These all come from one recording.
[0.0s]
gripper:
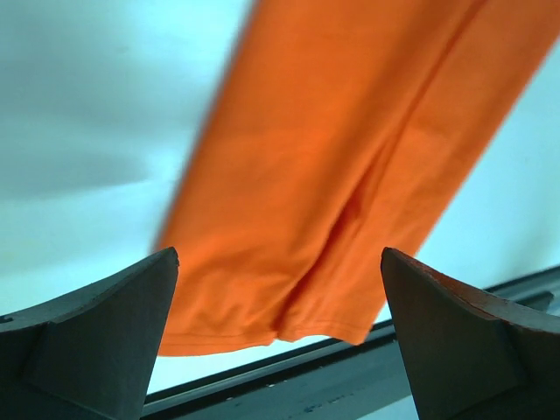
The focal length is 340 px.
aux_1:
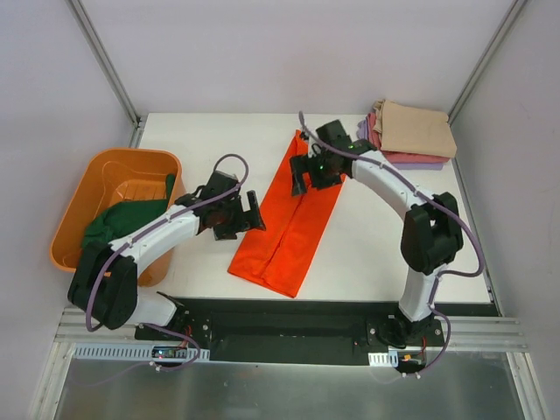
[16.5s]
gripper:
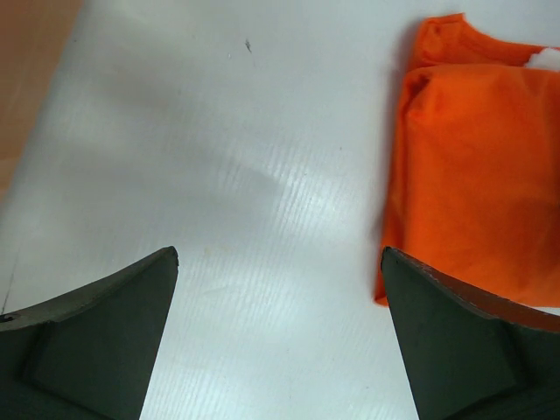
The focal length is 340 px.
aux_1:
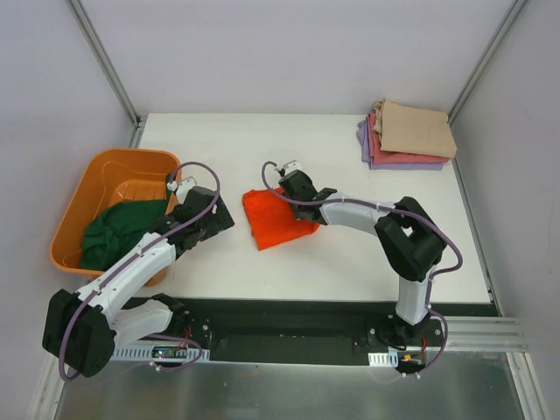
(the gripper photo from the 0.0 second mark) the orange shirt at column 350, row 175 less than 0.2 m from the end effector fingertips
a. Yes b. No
a.
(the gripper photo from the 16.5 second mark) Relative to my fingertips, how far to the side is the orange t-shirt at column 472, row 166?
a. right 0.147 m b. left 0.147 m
a.
